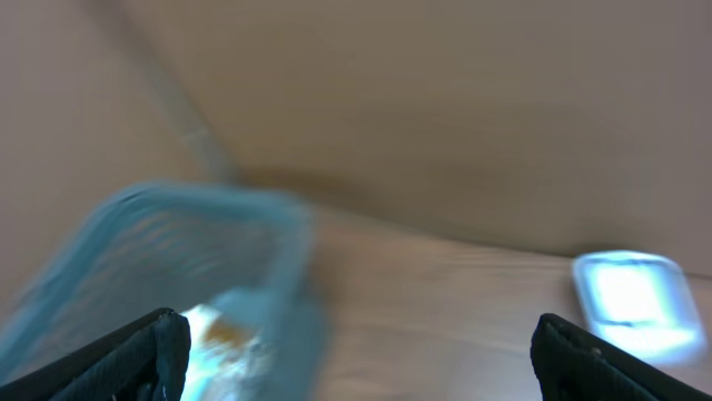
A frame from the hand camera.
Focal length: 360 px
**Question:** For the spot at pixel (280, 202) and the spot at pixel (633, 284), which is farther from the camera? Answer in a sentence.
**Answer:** The spot at pixel (633, 284) is further.

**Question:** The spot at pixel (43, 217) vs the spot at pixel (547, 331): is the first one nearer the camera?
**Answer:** no

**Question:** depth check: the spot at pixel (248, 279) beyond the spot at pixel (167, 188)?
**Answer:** yes

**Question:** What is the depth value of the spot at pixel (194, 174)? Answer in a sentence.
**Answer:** The spot at pixel (194, 174) sits about 76.0 centimetres away.

